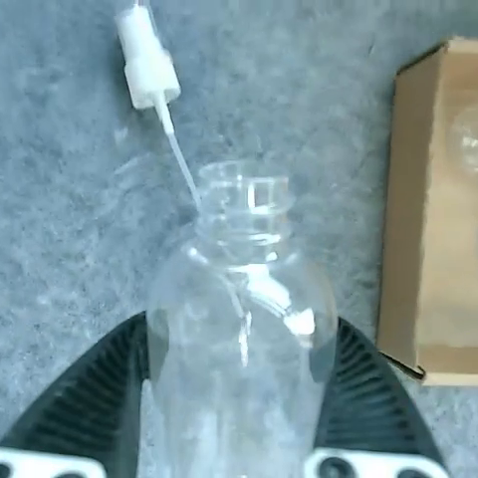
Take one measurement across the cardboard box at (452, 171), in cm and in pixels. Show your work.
Actual size: about 15.7 cm
Edge pixels: (452, 39), (452, 383)
Apparent size = 383 - 39 = 344 px
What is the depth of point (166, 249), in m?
0.227
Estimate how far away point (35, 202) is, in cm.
21.7
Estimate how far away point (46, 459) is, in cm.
7.5
